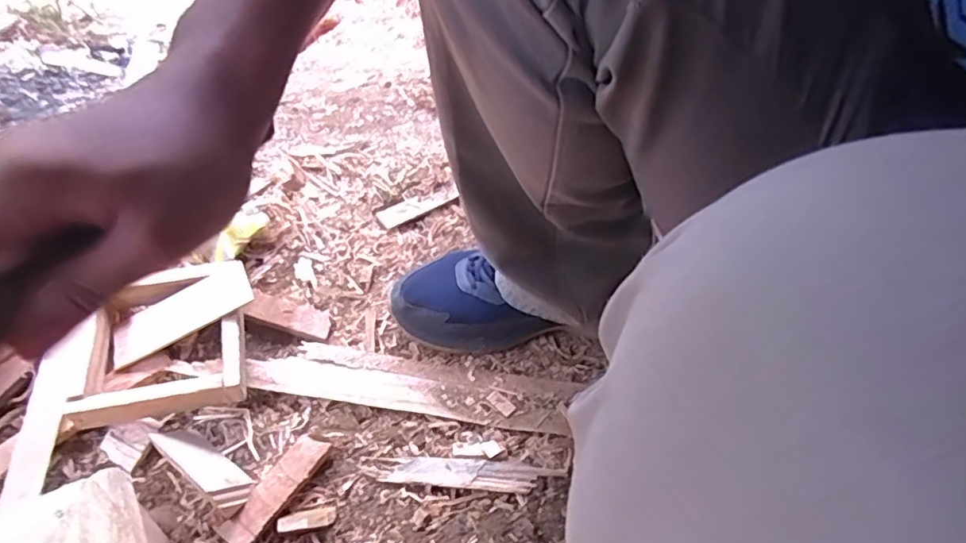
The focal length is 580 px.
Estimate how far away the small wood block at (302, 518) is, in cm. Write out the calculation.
Edge pixels: (275, 526), (336, 514)
Physical span ≈ 5.3 cm
Span in pixels = sqrt((336 - 275)^2 + (526 - 514)^2) = 62 px
Depth = focal length * physical span / span in pixels = 580 * 5.3 / 62 = 49.6 cm
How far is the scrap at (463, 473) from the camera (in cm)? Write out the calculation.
Edge pixels: (361, 467), (537, 481)
Physical span ≈ 16.1 cm
Span in pixels = sqrt((537 - 361)^2 + (481 - 467)^2) = 177 px
Depth = focal length * physical span / span in pixels = 580 * 16.1 / 177 = 52.8 cm
